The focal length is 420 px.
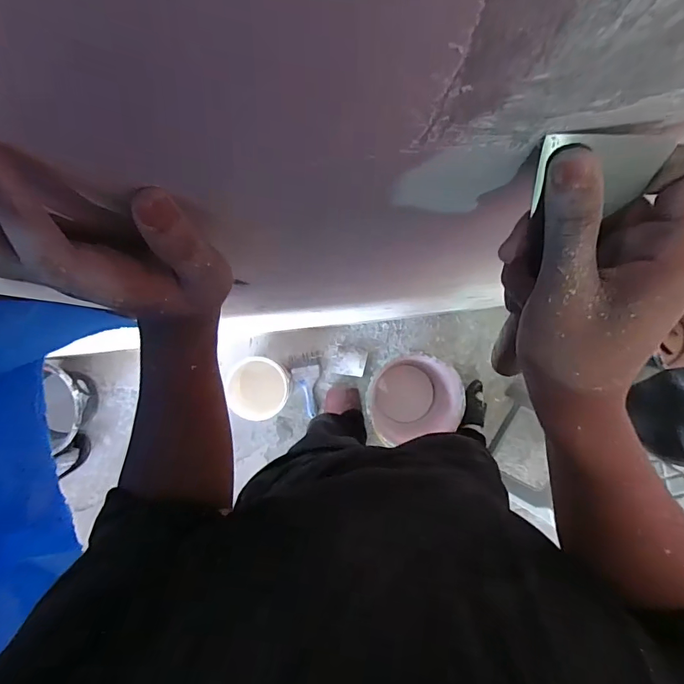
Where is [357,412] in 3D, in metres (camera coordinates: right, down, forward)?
(0.050, 0.223, 1.352)

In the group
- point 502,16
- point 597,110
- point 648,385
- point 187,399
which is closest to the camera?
point 502,16

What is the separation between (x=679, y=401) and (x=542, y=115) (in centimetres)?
119.6

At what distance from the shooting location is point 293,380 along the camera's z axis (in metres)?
1.395

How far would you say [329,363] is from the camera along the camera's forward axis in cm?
140.6

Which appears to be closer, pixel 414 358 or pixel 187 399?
pixel 187 399

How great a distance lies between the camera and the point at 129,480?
0.365m

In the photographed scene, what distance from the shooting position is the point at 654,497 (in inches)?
10.36

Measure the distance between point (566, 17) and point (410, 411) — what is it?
1329 millimetres

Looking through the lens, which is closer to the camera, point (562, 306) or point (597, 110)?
point (597, 110)

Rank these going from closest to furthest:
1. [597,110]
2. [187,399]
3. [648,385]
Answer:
[597,110]
[187,399]
[648,385]

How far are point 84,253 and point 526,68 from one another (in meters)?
0.173

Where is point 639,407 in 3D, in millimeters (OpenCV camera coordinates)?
(832, 183, 1185)

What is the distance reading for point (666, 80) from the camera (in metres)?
0.144

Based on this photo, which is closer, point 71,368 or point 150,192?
point 150,192

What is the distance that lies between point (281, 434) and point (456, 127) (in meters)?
1.300

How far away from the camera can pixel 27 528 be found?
22.03 inches

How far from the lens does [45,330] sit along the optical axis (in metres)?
0.551

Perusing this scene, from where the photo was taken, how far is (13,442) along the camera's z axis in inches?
21.49

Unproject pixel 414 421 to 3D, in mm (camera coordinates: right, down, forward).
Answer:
(237, 261, 1391)

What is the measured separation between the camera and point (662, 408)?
1.108m

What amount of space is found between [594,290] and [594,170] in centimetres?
5.0

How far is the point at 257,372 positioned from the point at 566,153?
129.3 centimetres
